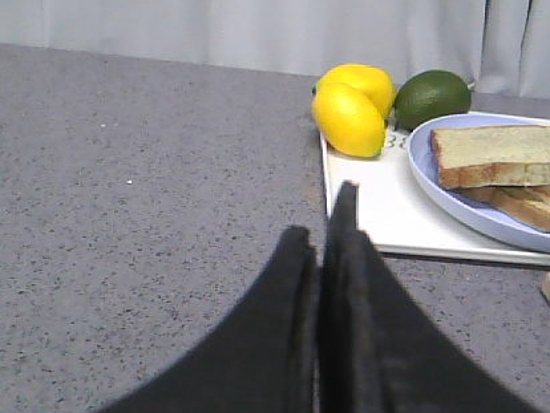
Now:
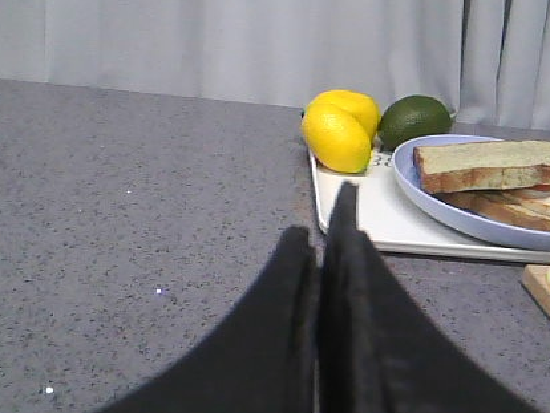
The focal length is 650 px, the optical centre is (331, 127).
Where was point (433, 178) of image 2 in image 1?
[451, 173]
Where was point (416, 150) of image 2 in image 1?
[433, 134]
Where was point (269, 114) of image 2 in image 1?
[278, 85]
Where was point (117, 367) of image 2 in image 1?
[113, 396]
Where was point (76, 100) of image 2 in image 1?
[77, 69]
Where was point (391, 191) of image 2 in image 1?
[406, 180]
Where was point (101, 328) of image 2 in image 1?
[98, 350]
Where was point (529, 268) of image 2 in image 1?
out of view
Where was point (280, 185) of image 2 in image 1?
[289, 171]
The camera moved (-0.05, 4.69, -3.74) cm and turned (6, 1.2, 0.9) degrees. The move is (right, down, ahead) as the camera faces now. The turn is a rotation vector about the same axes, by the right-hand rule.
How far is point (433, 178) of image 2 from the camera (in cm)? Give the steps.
In image 1: (451, 173)
Lens distortion: small
With the camera's turn undone = (451, 173) rotated by (-6, -1.2, -0.9) degrees = (440, 240)
Disparity in y = 240 - 178 = 62 px
Pixels from centre = 240 - 127 = 113 px
Depth = (focal length * move down - pixels from centre * move ahead) / disparity = (650 * 4.69 - 113 * (-3.74)) / 62 = (3048.5 - (-422.62)) / 62 = 3471.12 / 62 = 56.0 cm
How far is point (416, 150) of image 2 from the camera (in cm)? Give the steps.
In image 1: (433, 134)
Lens distortion: small
With the camera's turn undone = (433, 134) rotated by (-6, -1.2, -0.9) degrees = (420, 201)
Disparity in y = 201 - 150 = 51 px
Pixels from centre = 201 - 127 = 74 px
Depth = (focal length * move down - pixels from centre * move ahead) / disparity = (650 * 4.69 - 74 * (-3.74)) / 51 = (3048.5 - (-276.76)) / 51 = 3325.26 / 51 = 65.2 cm
